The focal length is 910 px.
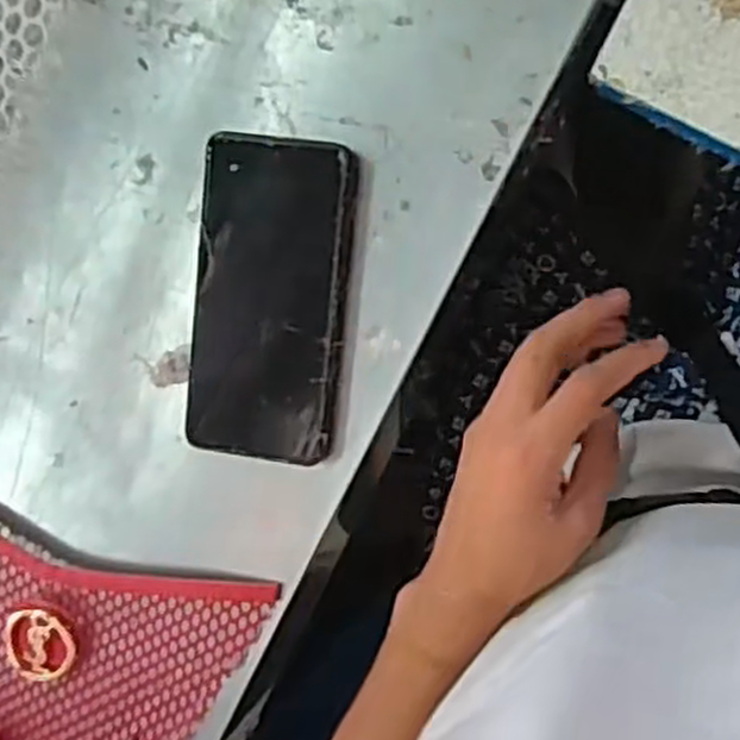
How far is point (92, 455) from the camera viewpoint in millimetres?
536

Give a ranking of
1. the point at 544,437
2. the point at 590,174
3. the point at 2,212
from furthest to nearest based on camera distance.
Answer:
the point at 590,174 → the point at 2,212 → the point at 544,437

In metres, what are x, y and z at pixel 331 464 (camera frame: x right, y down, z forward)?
(-0.018, 0.050, 0.486)

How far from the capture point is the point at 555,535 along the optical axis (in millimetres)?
406

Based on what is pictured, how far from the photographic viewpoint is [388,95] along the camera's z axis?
466 millimetres

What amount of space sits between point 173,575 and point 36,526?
0.290ft

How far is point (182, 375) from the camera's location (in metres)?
0.513

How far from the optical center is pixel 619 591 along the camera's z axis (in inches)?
14.28

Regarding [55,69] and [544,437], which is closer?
[544,437]

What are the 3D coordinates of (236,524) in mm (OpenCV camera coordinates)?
(-69, 83, 505)

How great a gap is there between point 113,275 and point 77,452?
10.2 cm

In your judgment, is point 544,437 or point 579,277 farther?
point 579,277

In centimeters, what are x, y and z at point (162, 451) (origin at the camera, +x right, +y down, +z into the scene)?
(-10.9, 4.5, 52.0)

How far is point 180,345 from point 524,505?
0.215 meters

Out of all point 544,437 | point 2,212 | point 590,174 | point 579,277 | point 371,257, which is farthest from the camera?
point 590,174

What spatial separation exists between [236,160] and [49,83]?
0.345 ft

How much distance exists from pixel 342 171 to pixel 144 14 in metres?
0.136

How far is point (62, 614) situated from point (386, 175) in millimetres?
301

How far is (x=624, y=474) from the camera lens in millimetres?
534

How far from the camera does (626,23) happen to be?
432 mm

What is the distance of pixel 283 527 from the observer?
493mm

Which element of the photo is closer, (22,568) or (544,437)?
(544,437)

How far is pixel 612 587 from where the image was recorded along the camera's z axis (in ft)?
1.218
